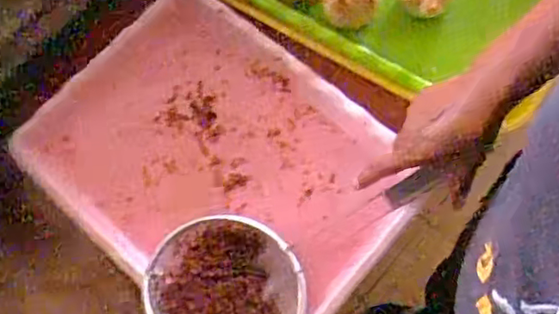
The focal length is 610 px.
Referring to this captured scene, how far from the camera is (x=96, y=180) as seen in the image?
651mm

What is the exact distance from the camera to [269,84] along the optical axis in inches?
26.38

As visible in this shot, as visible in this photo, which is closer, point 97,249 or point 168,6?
point 97,249

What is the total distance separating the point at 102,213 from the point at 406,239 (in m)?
0.308

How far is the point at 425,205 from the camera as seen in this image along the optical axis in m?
0.580

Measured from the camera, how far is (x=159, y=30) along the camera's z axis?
27.29 inches

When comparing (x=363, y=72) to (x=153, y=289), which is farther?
(x=363, y=72)

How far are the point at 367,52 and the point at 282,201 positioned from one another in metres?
0.181

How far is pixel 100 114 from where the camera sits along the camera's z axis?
0.670 m

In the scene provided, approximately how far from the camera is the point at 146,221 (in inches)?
25.02

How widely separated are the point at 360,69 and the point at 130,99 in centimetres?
25.3

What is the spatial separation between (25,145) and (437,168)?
1.369ft

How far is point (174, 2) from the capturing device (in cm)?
69.2

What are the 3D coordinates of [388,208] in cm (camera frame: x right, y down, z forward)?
(10.6, 5.0, 59.8)

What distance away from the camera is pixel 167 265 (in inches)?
23.13

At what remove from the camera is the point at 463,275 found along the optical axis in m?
0.582

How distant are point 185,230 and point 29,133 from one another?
0.660 feet

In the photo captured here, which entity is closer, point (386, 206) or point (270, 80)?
point (386, 206)

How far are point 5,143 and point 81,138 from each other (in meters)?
0.074

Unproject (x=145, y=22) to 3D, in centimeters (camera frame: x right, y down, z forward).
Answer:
(-15.2, -15.3, 69.6)

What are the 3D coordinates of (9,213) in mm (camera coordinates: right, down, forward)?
(-270, 57, 619)
